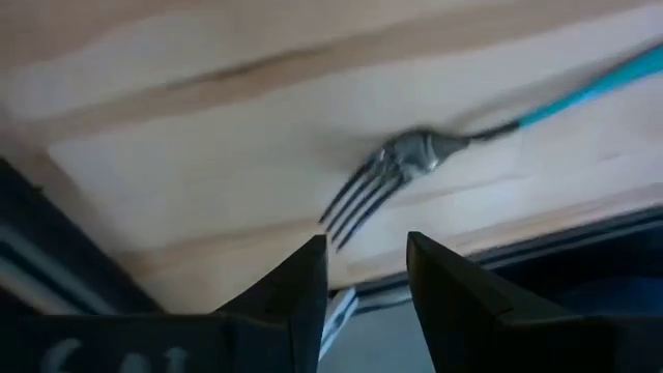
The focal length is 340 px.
Question: How far must you still advance to be level with the fork at x=399, y=166?
Answer: 58 mm.

Question: how much to nudge the hand left or right for the fork at x=399, y=166
Answer: 20 mm to the right.

Question: wrist camera vertical offset from the gripper axis to the fork at x=399, y=166
Answer: 11 mm up.

